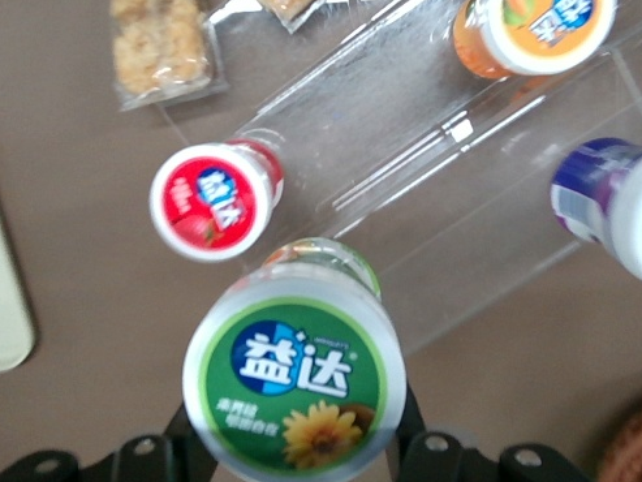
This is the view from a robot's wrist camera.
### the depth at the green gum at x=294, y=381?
12.0 cm

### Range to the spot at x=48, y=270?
43.4 cm

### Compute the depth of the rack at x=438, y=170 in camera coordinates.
25.5 cm

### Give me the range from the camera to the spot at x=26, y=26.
38.9 cm

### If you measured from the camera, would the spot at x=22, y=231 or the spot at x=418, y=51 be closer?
the spot at x=418, y=51

